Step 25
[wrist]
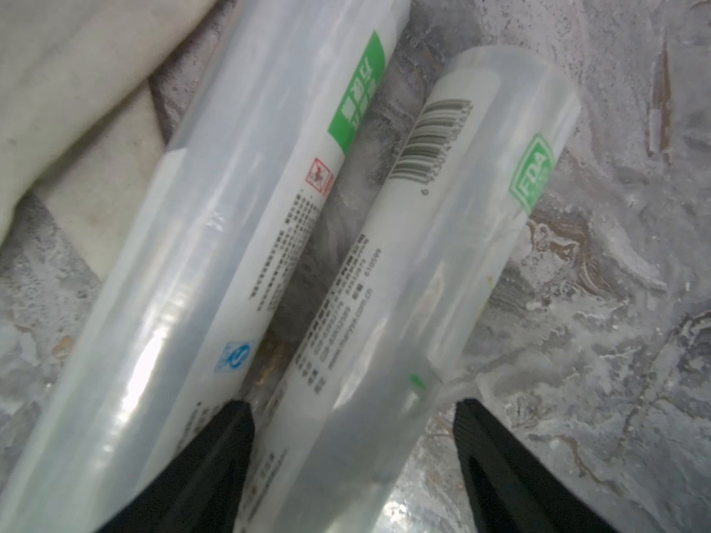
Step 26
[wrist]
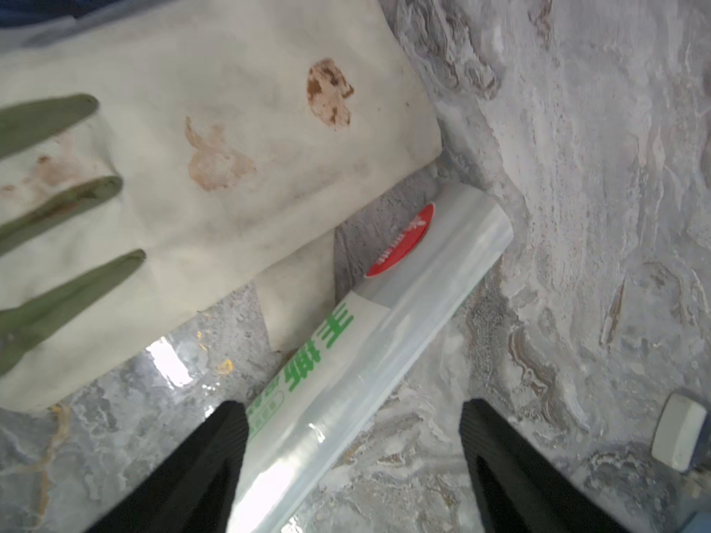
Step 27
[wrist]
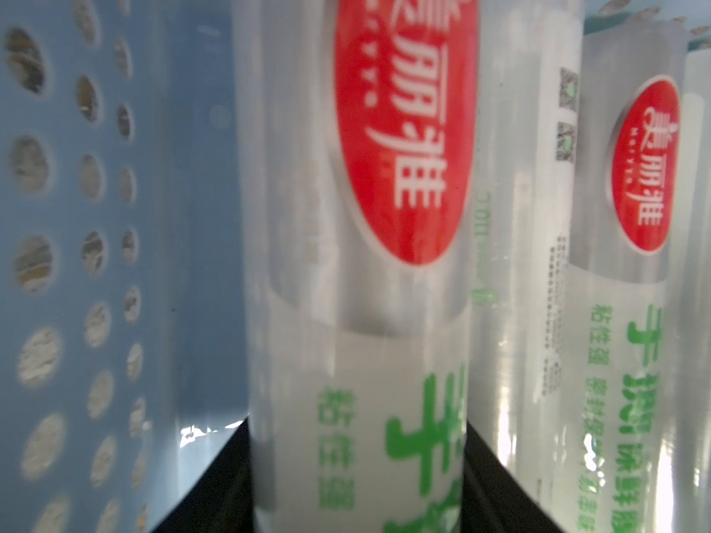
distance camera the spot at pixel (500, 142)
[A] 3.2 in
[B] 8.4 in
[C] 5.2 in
[A] 3.2 in
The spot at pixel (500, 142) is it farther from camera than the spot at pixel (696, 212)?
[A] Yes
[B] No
[B] No
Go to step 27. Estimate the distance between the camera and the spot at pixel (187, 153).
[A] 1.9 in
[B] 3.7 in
[B] 3.7 in
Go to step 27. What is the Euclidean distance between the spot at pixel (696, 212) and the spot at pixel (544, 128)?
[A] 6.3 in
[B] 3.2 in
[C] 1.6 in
[B] 3.2 in
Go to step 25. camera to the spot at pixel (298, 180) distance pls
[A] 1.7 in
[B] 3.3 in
[B] 3.3 in
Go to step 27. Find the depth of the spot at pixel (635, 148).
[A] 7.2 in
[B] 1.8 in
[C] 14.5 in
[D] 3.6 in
[D] 3.6 in
